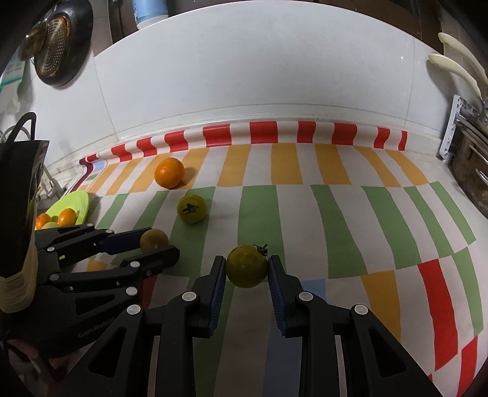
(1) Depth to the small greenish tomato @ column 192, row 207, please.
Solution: 17 centimeters.
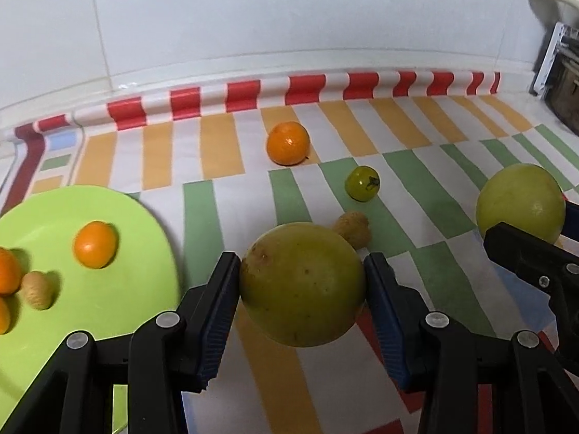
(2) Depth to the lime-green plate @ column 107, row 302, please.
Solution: 17 centimeters.
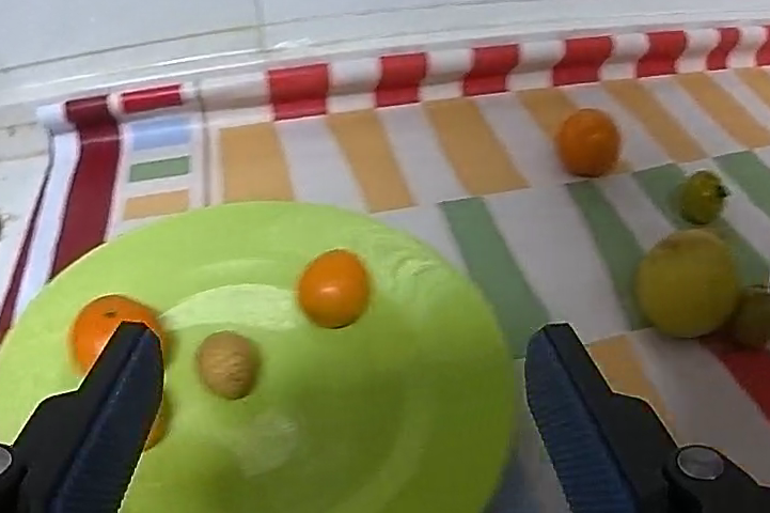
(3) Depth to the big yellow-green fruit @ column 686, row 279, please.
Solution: 25 centimeters.
